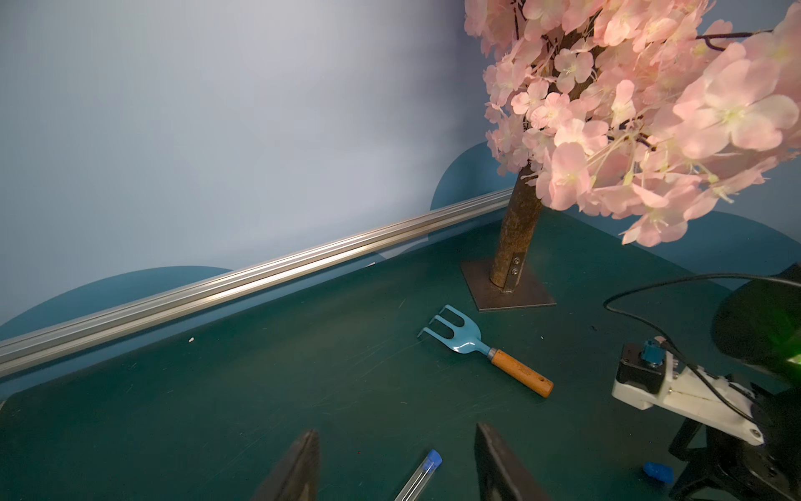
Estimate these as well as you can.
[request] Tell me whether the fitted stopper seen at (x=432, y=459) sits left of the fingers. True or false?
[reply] False.
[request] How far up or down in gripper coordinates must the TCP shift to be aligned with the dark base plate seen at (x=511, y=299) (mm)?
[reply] Down 173 mm.
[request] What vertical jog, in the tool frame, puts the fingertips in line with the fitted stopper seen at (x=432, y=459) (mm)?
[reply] Down 225 mm.
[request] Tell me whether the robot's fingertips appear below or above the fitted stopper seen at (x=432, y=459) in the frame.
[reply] Above.
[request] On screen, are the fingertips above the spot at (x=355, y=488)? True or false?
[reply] True.
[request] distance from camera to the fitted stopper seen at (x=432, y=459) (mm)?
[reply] Approximately 308 mm.
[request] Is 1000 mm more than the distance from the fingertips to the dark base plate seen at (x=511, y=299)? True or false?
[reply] True.
